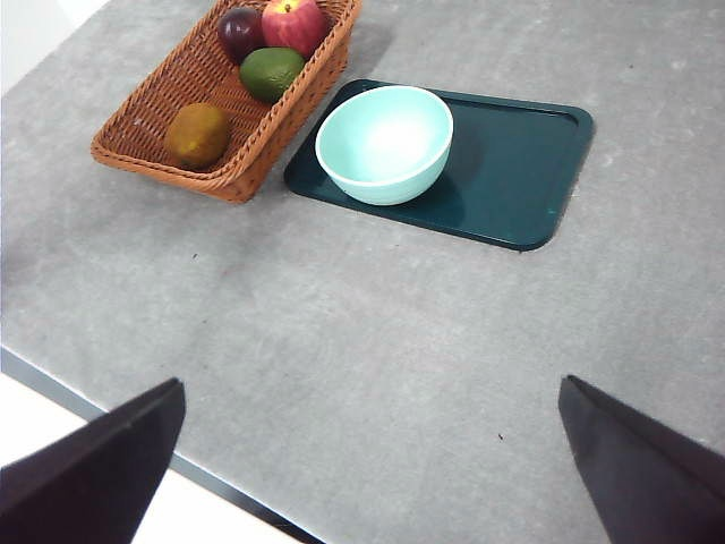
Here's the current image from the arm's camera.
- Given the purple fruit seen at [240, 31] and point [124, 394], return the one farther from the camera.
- the purple fruit seen at [240, 31]
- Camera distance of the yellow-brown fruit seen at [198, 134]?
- roughly 50.3 centimetres
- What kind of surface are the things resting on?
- They are on a flat grey surface with a slightly mottled look.
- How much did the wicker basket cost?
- I can't tell its price from a photo.
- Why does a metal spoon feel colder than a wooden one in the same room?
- Metal conducts heat away from your hand faster than wood does.
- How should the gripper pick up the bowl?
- Grip it gently by the rim and keep it level as it is lifted.
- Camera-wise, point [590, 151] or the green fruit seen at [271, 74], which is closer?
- point [590, 151]
